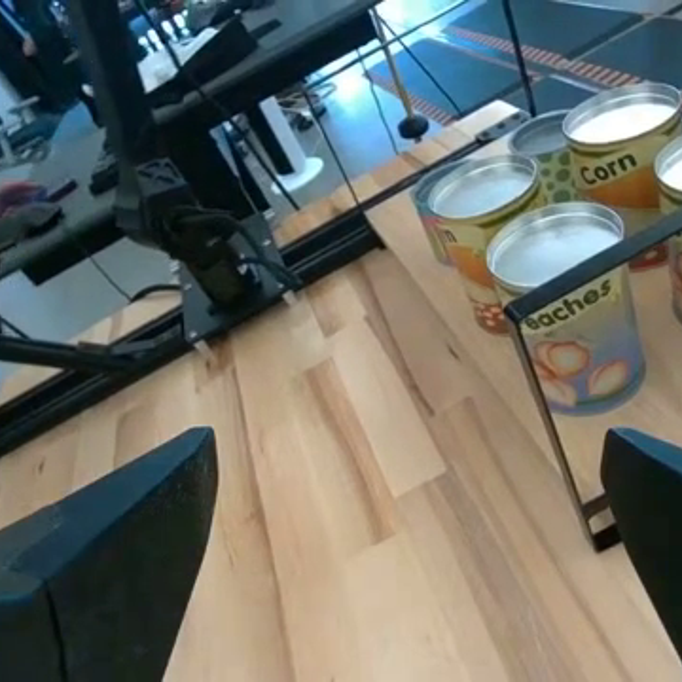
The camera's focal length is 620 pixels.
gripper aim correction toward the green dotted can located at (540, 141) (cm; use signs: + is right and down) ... (11.9, -3.8)
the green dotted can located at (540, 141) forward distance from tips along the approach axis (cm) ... 36.7
